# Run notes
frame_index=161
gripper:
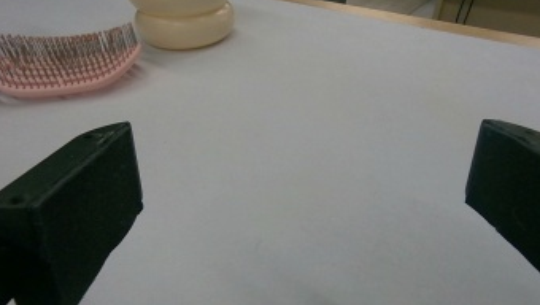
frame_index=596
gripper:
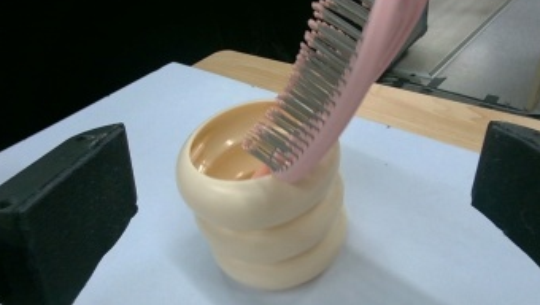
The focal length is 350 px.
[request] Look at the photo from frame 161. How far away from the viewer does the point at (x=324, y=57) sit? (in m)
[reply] Approximately 0.32 m.
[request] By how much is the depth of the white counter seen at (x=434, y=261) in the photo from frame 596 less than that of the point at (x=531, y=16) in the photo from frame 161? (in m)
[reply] 0.95 m.
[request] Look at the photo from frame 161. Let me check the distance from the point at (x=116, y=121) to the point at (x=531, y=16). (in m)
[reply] Approximately 1.47 m.
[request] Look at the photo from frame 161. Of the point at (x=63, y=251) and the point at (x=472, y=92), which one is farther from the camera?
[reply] The point at (x=472, y=92).
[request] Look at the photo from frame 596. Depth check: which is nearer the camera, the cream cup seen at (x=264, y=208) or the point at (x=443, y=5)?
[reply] The cream cup seen at (x=264, y=208).
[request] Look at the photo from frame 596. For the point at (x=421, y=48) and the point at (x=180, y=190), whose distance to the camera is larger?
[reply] The point at (x=421, y=48).
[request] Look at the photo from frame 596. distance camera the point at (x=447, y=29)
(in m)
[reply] Approximately 2.10 m.
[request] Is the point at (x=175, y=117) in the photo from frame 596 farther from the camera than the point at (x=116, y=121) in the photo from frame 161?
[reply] Yep.
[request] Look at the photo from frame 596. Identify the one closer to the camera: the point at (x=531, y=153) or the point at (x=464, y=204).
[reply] The point at (x=531, y=153).
